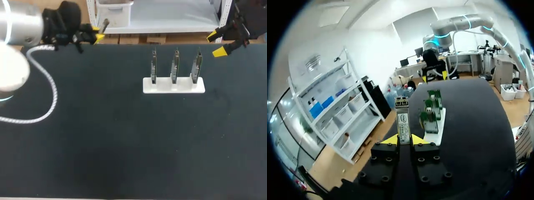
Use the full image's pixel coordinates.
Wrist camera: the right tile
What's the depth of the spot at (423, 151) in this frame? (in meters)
0.072 m

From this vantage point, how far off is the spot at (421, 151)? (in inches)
2.8 in

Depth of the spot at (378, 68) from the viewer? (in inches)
91.8 in

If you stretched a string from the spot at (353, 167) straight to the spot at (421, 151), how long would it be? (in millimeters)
1680 mm

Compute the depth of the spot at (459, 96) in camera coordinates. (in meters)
0.506 m

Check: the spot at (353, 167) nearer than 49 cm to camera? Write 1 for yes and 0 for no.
0

